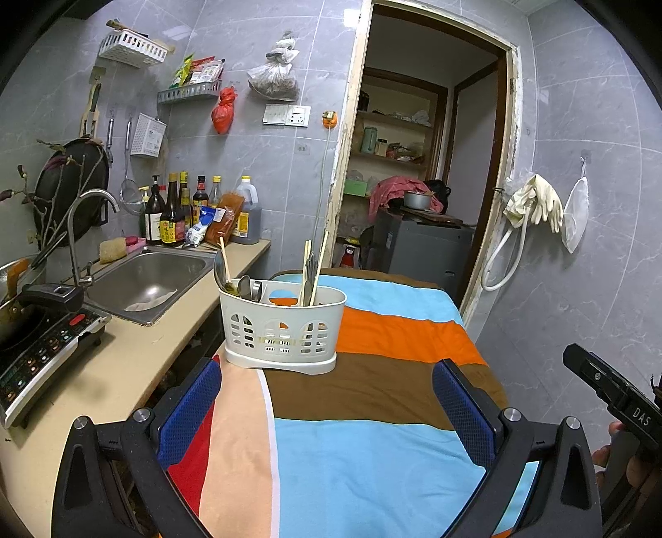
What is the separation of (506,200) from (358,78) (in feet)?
2.479

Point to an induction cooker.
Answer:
[37, 348]

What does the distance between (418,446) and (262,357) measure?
0.855 feet

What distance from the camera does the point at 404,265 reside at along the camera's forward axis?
4.568 ft

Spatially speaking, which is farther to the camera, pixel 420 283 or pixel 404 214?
pixel 404 214

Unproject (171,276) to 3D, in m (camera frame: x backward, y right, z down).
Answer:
(-0.768, -0.541, -0.044)

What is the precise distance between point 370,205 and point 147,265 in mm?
1750

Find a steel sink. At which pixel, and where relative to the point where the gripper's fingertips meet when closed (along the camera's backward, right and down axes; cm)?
(145, 282), offset (-59.9, -63.6, -5.8)

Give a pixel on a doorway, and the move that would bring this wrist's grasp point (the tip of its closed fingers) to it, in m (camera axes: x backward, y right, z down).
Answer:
(418,186), offset (-1.634, 0.702, -0.819)

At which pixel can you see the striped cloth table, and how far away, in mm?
(372, 414), 322 mm

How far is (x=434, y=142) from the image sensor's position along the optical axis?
5.883ft

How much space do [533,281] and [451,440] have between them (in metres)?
0.855

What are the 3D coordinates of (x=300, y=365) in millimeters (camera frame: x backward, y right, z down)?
(-381, -41, 118)

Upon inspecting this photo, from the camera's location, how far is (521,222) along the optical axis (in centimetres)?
75.1

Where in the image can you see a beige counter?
(104, 373)

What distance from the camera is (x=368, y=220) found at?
208.4 cm

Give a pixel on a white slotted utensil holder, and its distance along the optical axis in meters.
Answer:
(282, 327), 0.347 meters

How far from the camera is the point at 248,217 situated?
851 mm

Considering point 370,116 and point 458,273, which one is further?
point 370,116

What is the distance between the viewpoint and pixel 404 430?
0.296m

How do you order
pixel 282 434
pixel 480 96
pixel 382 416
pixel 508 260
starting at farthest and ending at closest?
pixel 480 96 → pixel 508 260 → pixel 382 416 → pixel 282 434

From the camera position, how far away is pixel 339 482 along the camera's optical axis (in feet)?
0.726

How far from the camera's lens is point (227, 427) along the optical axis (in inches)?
10.53
